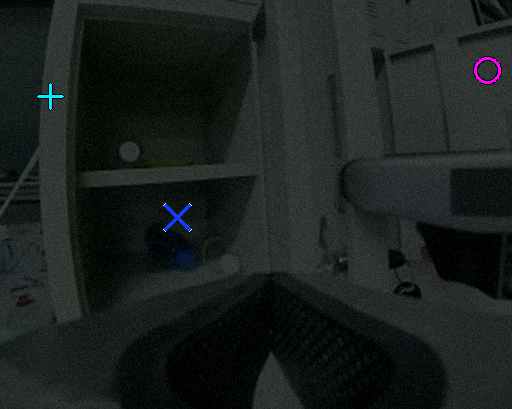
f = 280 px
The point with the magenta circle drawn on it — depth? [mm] around 354 mm
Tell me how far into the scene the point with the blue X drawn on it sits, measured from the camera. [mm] around 722 mm
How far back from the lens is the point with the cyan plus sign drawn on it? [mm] around 254 mm
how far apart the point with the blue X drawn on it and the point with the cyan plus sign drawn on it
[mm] around 491 mm
